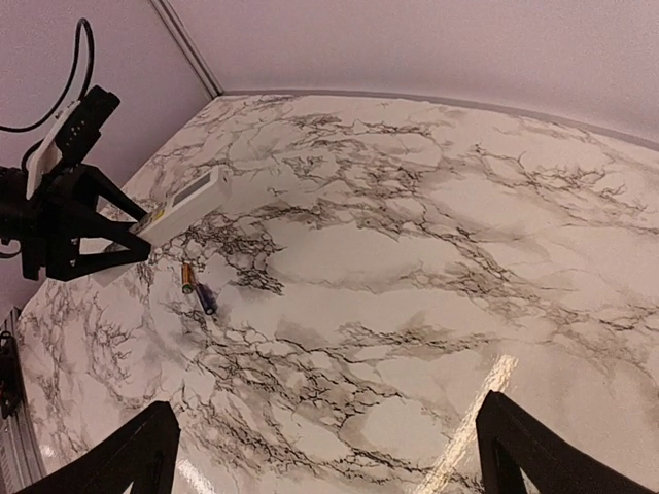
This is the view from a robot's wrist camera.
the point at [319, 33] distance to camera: 20 inches.
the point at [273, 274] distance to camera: 14 inches.
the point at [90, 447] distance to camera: 12 inches.
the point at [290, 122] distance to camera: 21 inches.
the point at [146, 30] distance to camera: 26 inches.
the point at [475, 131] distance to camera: 15 inches.
